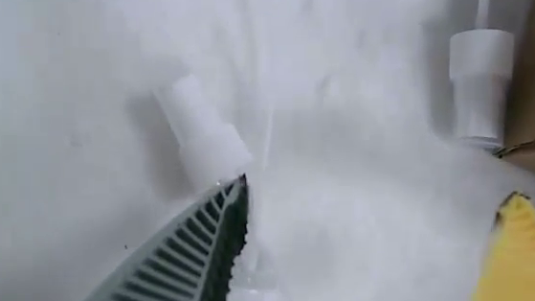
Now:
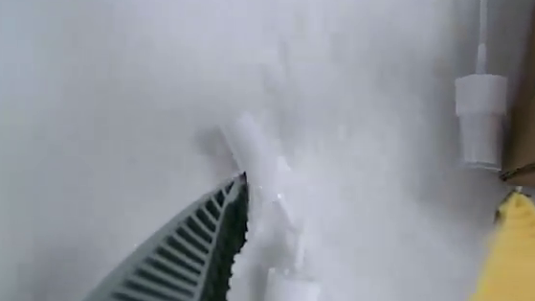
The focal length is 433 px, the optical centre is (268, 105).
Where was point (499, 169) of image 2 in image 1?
[499, 144]
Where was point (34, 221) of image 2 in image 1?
out of view
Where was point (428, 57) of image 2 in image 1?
[418, 7]
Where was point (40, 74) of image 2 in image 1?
out of view
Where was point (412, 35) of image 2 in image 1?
out of view
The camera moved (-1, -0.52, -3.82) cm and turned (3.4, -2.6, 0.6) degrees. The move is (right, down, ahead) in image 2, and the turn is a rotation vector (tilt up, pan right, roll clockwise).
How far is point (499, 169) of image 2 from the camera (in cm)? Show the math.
Same point in image 1: (499, 144)
Lens distortion: small
Without the rotation = (499, 144) rotated by (-3.4, 2.6, -0.6) degrees = (527, 169)
Disparity in x = 527 - 499 = 28 px
Pixels from centre = 527 - 268 = 259 px
Depth = (focal length * move right - pixels from centre * move ahead) / disparity = (433 * (-1) - 259 * (-3.82)) / 28 = (-433 - (-989.38)) / 28 = 556.38 / 28 = 19.9 cm
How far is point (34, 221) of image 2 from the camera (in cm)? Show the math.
Same point in image 1: out of view, so can't triangulate
Depth by eye: about 18.7 cm
